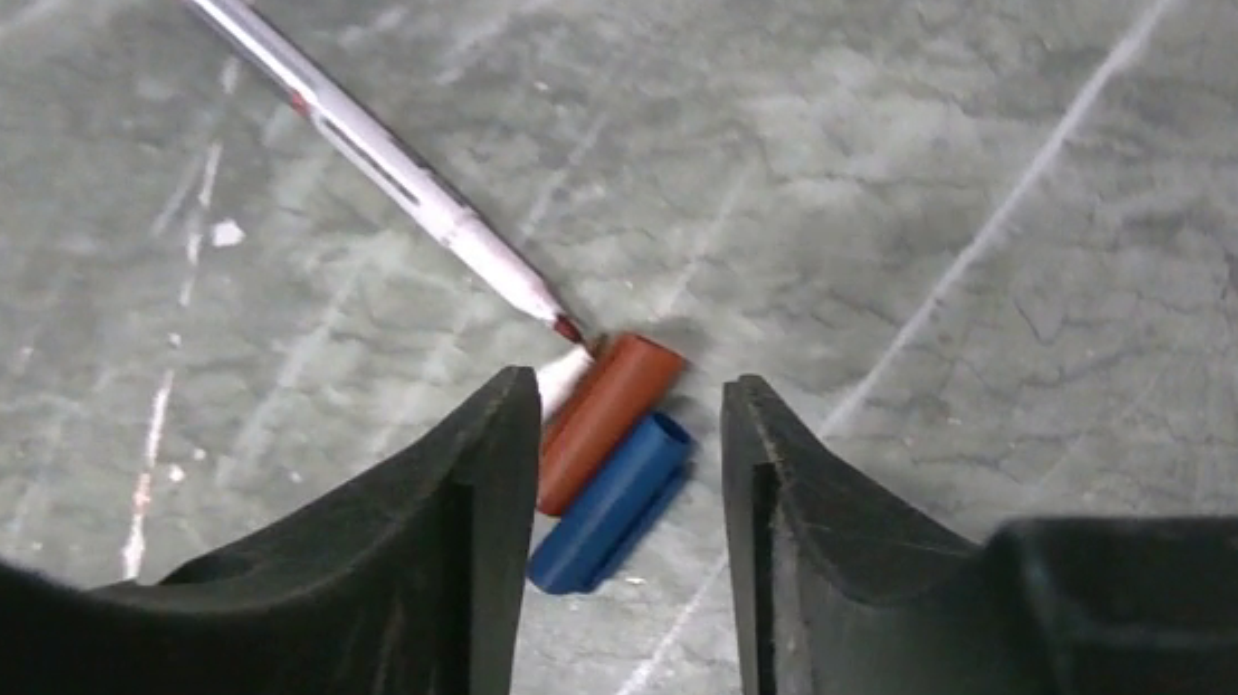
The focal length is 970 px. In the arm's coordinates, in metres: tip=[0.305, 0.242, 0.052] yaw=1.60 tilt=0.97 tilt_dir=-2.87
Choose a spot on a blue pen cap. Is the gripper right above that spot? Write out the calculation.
Blue pen cap: pixel (620, 503)
Where the gripper would land: (716, 383)
Error right in the image: about -0.017 m
Error up in the image: about -0.023 m
Image right, in the arm's axes = (cos(yaw), sin(yaw)) = (cos(1.60), sin(1.60)) = (-0.029, 1.000)
Image up, in the arm's axes = (-sin(yaw), cos(yaw)) = (-1.000, -0.029)
Move = error right * image right + error up * image up = -0.017 * (-0.029, 1.000) + (-0.023) * (-1.000, -0.029) = (0.023, -0.016) m
Goal = tip + move = (0.305, 0.242) + (0.023, -0.016) = (0.328, 0.226) m
Distance to move = sqrt(0.023^2 + (-0.016)^2) = 0.028 m
Lined up (within 0.02 m)? 0.028 >= 0.02, so no
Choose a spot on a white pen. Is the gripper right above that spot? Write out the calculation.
White pen: pixel (325, 103)
Where the gripper would land: (716, 383)
Error right in the image: about -0.089 m
Error up in the image: about 0.062 m
Image right, in the arm's axes = (cos(yaw), sin(yaw)) = (cos(1.60), sin(1.60)) = (-0.029, 1.000)
Image up, in the arm's axes = (-sin(yaw), cos(yaw)) = (-1.000, -0.029)
Move = error right * image right + error up * image up = -0.089 * (-0.029, 1.000) + 0.062 * (-1.000, -0.029) = (-0.059, -0.091) m
Goal = tip + move = (0.305, 0.242) + (-0.059, -0.091) = (0.246, 0.151) m
Distance to move = sqrt((-0.059)^2 + (-0.091)^2) = 0.108 m
Lined up (within 0.02 m)? 0.108 >= 0.02, so no
